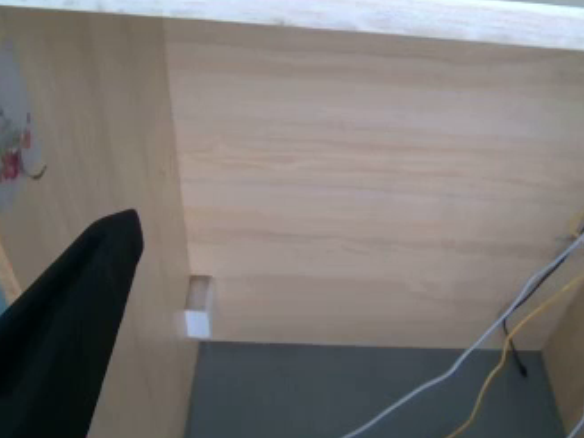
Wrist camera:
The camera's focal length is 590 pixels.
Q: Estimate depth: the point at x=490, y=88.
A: 31.8 inches
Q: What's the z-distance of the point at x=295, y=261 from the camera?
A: 41.3 inches
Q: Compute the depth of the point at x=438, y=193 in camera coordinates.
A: 36.9 inches
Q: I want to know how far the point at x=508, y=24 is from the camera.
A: 9.8 inches
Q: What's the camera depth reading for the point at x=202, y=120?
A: 33.0 inches
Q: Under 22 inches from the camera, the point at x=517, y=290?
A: No
